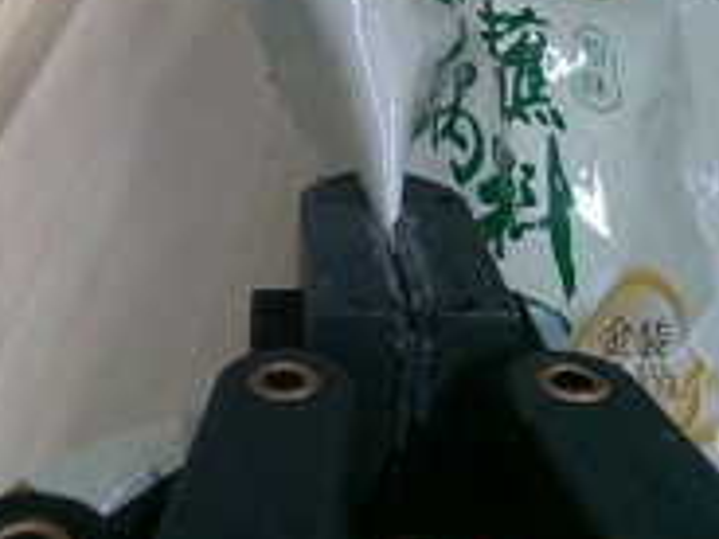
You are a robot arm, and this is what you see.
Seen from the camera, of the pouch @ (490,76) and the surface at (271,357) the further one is the pouch @ (490,76).
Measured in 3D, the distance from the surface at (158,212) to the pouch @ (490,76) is 10.1 centimeters.
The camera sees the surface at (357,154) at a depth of 9.9 centimeters.
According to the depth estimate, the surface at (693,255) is 14.7 centimeters from the camera.
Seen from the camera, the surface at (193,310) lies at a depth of 19.3 centimeters.
